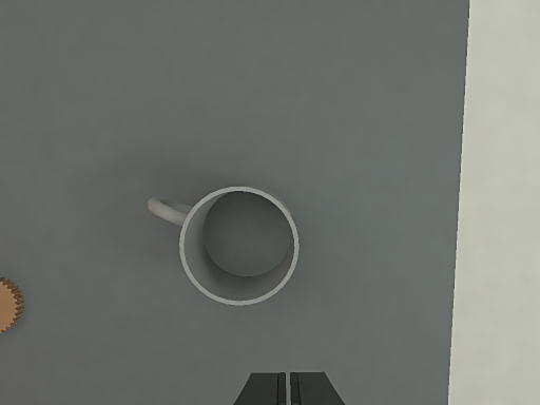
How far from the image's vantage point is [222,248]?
36.4cm

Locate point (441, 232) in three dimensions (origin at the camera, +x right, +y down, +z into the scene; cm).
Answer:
(14.9, 2.6, 36.4)

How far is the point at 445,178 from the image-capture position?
0.361 m

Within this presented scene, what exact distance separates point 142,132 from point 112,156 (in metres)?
0.034

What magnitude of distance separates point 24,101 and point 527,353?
1.314m

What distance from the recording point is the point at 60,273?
14.65 inches

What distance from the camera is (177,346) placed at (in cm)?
37.4

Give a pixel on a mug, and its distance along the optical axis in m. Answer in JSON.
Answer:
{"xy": [234, 243], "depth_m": 0.364}

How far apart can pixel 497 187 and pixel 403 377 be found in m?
0.927

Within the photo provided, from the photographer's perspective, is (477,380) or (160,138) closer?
(160,138)

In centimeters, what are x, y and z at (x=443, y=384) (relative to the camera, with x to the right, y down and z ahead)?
(15.4, 16.1, 37.1)

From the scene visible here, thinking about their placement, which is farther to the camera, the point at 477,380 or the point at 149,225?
the point at 477,380

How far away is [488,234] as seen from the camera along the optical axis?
113.7cm

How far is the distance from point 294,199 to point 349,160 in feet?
0.191

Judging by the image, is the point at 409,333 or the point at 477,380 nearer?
the point at 409,333

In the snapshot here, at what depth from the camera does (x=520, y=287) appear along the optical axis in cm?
114.3

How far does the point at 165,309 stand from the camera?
37.2 centimetres

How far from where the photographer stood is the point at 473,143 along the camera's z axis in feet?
3.691
